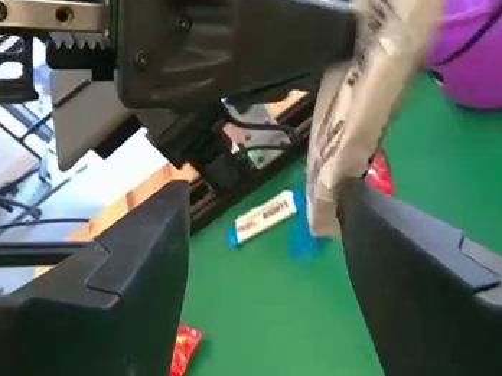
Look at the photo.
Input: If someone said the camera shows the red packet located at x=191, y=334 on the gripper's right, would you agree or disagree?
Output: Disagree
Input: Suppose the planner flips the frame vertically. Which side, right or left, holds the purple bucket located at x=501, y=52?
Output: Right
